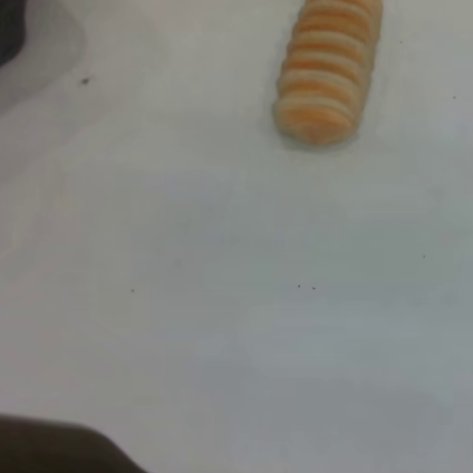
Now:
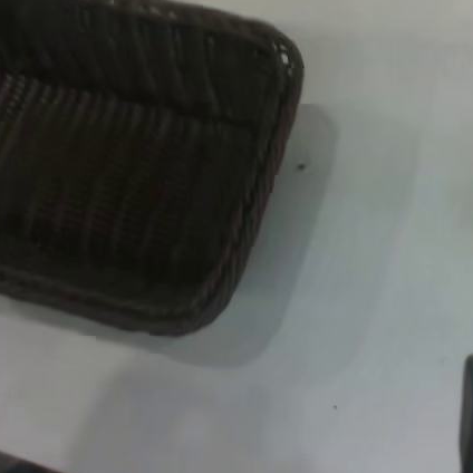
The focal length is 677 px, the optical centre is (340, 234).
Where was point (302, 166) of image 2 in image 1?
[86, 80]
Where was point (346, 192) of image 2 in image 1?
[133, 101]
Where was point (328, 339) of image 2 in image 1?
[122, 232]
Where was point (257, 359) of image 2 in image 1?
[46, 256]
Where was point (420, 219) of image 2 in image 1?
[207, 123]
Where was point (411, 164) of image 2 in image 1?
[196, 77]
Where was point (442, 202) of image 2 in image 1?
[227, 109]
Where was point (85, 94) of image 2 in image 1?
out of view
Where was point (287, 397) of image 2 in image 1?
[81, 287]
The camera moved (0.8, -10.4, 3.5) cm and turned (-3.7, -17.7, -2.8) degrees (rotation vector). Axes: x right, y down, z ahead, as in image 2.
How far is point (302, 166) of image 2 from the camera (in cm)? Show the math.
In image 1: (86, 80)
Lens distortion: small
Without the rotation = (86, 80) rotated by (3.7, 17.7, 2.8) degrees = (312, 37)
Parallax in y = 37 - 166 = -129 px
Pixels from centre = 37 - 234 = -197 px
Depth = (focal length * move down - pixels from centre * move ahead) / parallax = (677 * (-10.4) - (-197) * 3.5) / (-129) = (-7040.8 - (-689.5)) / (-129) = -6351.3 / (-129) = 49.2 cm
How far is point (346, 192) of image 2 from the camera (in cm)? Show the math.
In image 1: (133, 101)
Lens distortion: small
Without the rotation = (133, 101) rotated by (3.7, 17.7, 2.8) degrees = (354, 57)
Parallax in y = 57 - 192 = -135 px
Pixels from centre = 57 - 234 = -177 px
Depth = (focal length * move down - pixels from centre * move ahead) / parallax = (677 * (-10.4) - (-177) * 3.5) / (-135) = (-7040.8 - (-619.5)) / (-135) = -6421.3 / (-135) = 47.6 cm
